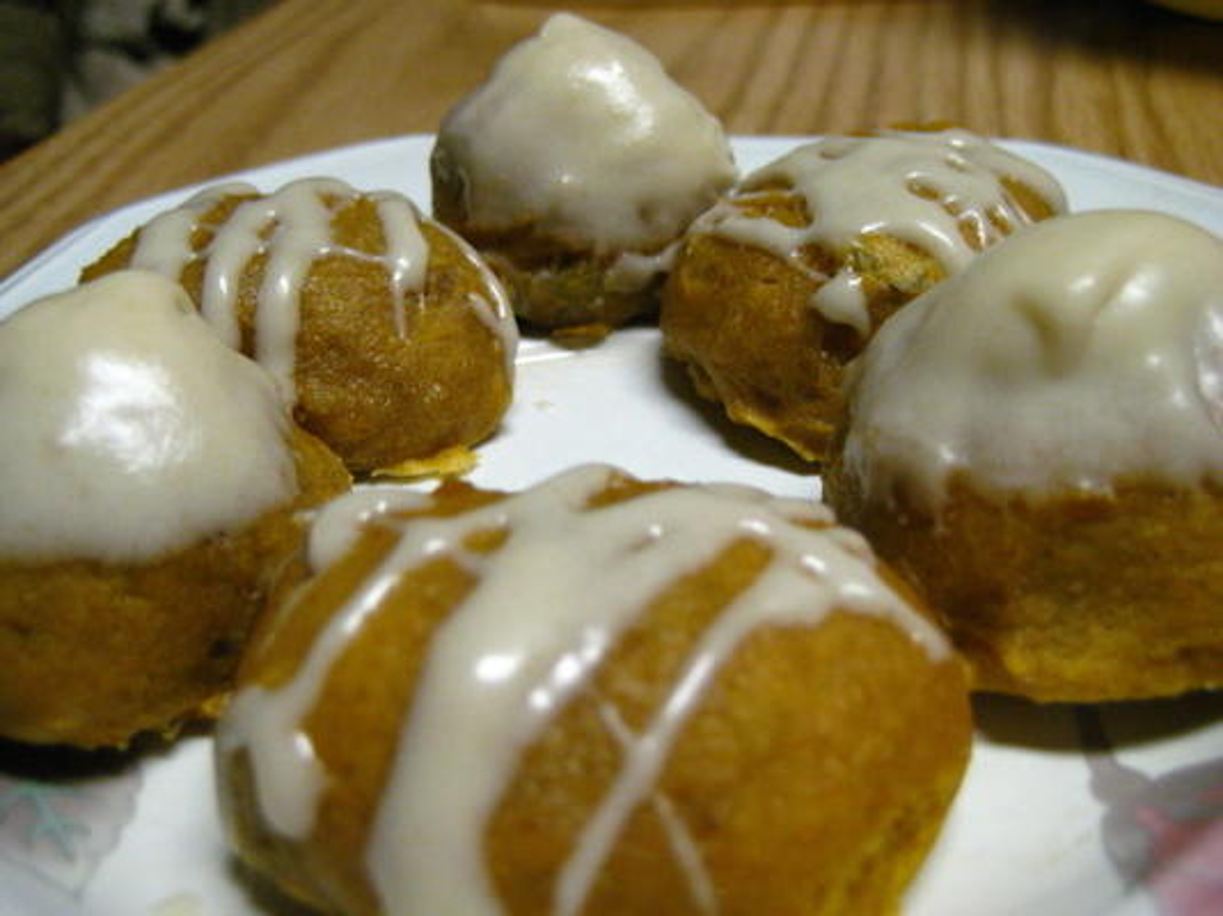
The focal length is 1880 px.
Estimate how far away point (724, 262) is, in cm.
28.6
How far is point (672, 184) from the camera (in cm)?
30.7
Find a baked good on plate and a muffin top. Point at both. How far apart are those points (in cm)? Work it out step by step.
Baked good on plate: at (344, 312), depth: about 26.7 cm
Muffin top: at (296, 257), depth: about 26.8 cm
Gap in the image plane: about 1.0 cm
Depth gap = 26.8 - 26.7 = 0.1 cm
Straight-line distance = sqrt(gap in the image plane^2 + depth gap^2) = sqrt(1.0^2 + 0.1^2) = 1.0 cm
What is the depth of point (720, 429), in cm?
29.1
